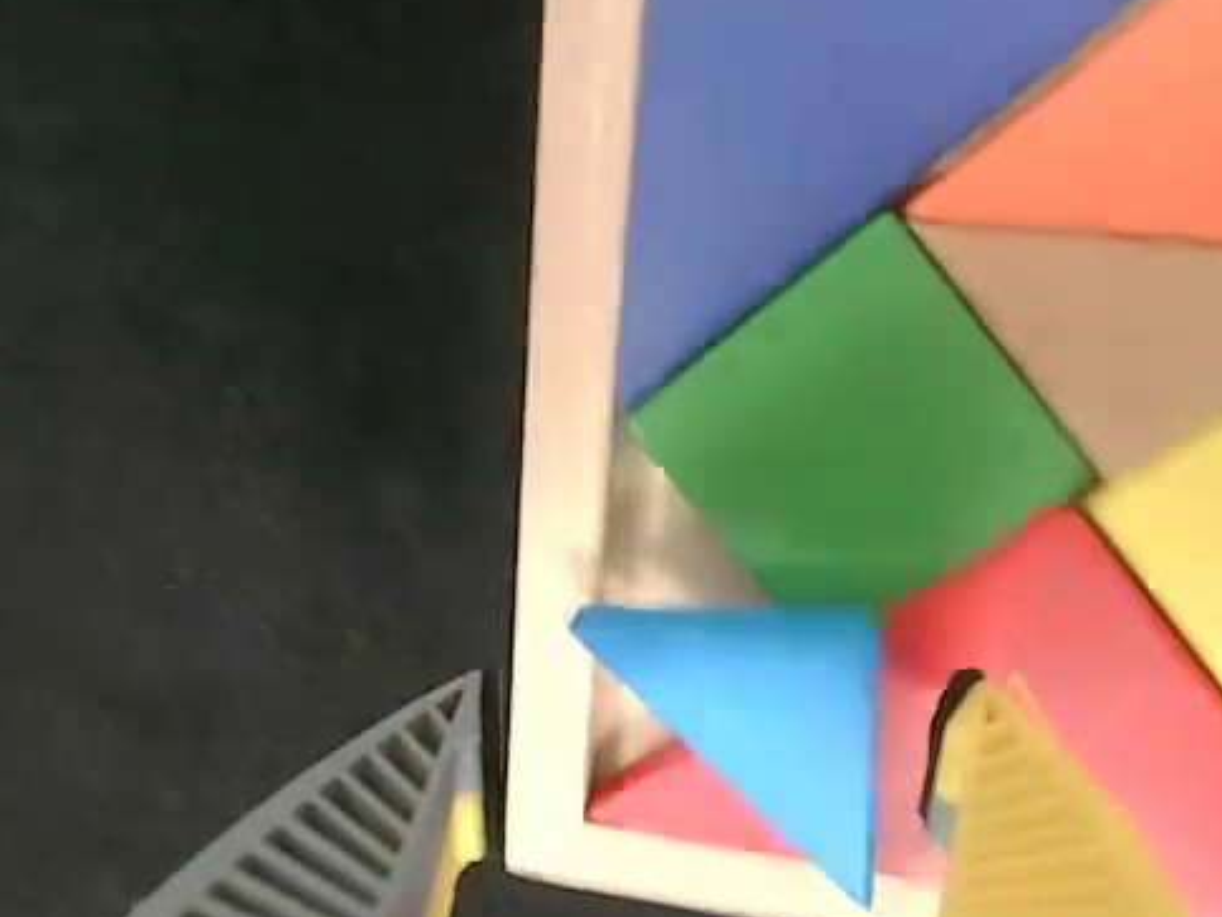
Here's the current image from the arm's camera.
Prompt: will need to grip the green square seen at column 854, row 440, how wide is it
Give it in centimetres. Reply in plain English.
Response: The green square seen at column 854, row 440 has a width of 3.5 cm.

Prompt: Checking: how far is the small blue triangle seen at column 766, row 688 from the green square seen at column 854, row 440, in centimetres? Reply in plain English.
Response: The estimated distance from the green square seen at column 854, row 440 to the small blue triangle seen at column 766, row 688 is 2.8 cm.

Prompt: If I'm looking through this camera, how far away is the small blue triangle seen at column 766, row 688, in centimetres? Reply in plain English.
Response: From the lens, the small blue triangle seen at column 766, row 688 is about 12.0 cm away.

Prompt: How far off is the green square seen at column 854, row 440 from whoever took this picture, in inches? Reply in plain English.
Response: The green square seen at column 854, row 440 is at a depth of 4.8 in.

